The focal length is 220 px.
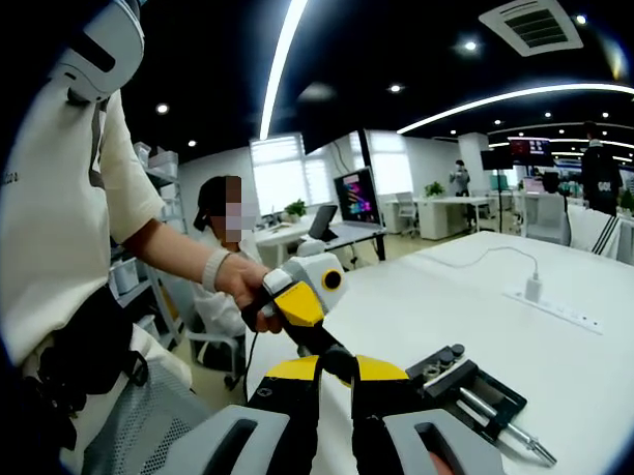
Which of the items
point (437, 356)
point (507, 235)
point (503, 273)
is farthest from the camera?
point (507, 235)

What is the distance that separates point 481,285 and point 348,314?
360 millimetres

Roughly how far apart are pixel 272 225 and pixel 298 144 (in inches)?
86.47

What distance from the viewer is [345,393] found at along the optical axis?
0.248m

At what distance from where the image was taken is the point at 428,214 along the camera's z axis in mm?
3639

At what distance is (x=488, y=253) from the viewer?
0.644 metres

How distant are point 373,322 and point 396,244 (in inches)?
143.32

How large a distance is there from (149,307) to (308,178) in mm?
3879

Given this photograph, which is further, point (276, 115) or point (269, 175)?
point (269, 175)

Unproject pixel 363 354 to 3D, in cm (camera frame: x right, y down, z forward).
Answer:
(7.6, 19.7, 32.7)

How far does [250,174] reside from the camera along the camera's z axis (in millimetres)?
4253

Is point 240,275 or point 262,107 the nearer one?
point 240,275

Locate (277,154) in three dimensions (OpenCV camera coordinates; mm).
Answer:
(-866, -1776, 4423)

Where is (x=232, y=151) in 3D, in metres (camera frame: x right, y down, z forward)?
(-1.777, -1.811, 4.117)

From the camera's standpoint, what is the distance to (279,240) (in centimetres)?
215.1

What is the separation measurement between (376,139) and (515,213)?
376.9cm

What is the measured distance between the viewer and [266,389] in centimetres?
6.8

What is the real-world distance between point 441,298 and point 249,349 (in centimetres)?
44.5

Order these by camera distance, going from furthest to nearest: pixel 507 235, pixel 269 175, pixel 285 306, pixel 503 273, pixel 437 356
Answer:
pixel 269 175, pixel 507 235, pixel 503 273, pixel 437 356, pixel 285 306

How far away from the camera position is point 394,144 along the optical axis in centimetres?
494.3

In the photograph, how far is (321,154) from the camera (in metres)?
4.671

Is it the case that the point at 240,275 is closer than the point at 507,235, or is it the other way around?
the point at 240,275

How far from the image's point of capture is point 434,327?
0.347 metres
